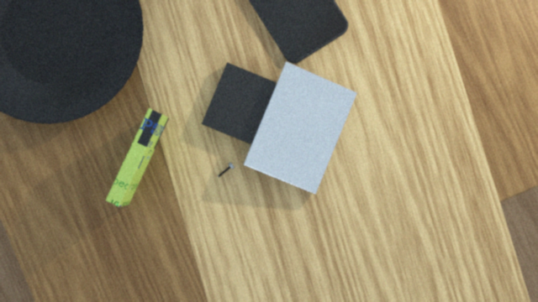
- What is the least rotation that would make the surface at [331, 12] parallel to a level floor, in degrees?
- Approximately 0 degrees.
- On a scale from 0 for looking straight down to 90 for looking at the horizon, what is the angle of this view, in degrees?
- Approximately 2 degrees.
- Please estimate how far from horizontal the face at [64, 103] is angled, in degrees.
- Approximately 28 degrees.
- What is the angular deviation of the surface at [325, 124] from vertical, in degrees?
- Approximately 79 degrees.
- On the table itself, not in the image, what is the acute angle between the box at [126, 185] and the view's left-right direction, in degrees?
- Approximately 65 degrees.
